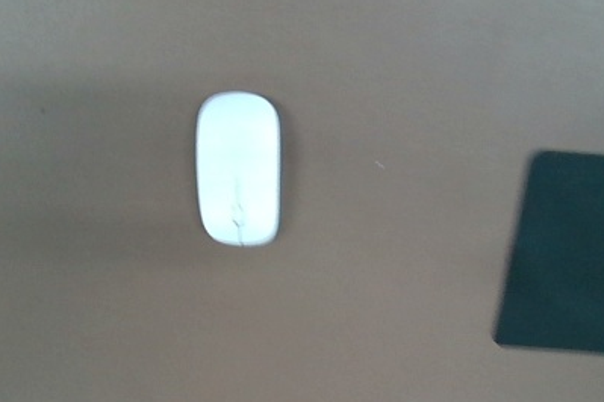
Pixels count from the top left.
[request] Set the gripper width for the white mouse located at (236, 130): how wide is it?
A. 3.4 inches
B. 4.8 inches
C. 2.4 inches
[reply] C
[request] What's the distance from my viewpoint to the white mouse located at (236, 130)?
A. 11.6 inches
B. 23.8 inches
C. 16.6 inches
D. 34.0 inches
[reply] C
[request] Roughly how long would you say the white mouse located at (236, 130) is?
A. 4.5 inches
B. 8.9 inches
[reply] A
